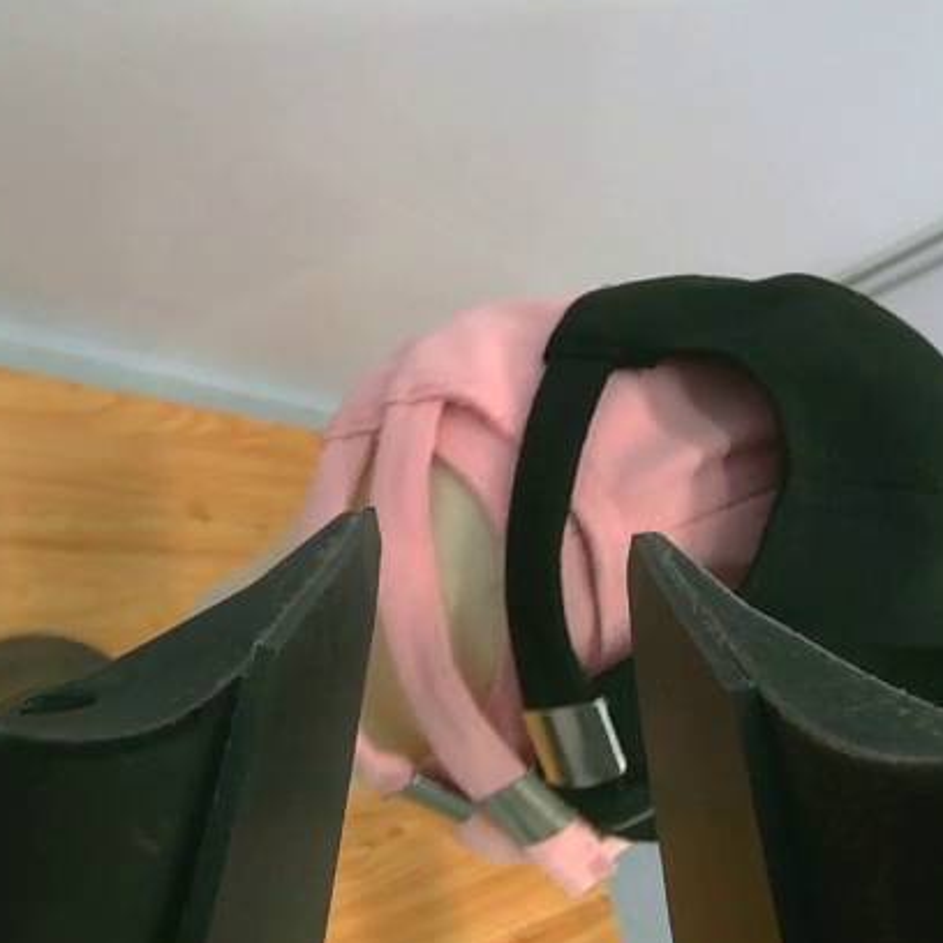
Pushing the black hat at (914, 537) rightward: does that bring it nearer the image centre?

No.

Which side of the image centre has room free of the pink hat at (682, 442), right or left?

Left.

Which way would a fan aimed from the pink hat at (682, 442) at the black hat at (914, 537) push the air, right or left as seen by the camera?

Right.

